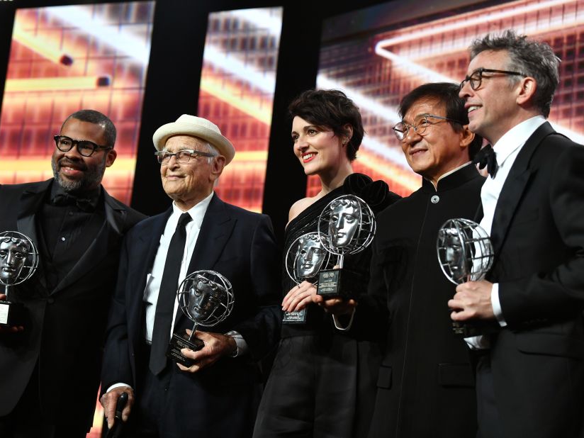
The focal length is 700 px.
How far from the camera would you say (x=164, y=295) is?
3.25 meters

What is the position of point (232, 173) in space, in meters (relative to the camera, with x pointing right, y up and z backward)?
(-0.53, 0.40, -6.23)

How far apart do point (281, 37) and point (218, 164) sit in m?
2.96

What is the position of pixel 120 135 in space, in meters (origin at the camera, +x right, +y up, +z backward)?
(-1.62, 0.80, -6.60)

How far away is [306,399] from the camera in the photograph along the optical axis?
2916mm

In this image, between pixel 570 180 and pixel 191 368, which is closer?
pixel 570 180

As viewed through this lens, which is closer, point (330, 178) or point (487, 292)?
point (487, 292)

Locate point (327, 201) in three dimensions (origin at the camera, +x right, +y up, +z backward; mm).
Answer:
(166, 82, -3290)

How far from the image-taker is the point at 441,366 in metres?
2.52

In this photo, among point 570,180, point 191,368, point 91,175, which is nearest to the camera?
point 570,180

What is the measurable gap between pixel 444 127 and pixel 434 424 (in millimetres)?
1201

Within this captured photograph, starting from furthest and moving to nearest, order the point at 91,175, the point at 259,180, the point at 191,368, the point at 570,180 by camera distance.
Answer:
the point at 259,180
the point at 91,175
the point at 191,368
the point at 570,180

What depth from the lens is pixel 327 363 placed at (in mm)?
2925

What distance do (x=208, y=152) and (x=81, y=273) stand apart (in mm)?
911

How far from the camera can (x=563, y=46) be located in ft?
15.7

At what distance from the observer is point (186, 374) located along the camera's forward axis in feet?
10.2

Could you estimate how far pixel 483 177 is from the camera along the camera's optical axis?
289cm

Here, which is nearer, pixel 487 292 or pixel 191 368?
pixel 487 292

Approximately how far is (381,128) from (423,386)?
3310 millimetres

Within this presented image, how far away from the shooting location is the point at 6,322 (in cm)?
326

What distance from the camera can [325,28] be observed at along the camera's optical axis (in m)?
6.06

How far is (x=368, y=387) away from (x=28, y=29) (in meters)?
5.79

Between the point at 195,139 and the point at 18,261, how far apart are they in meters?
1.07
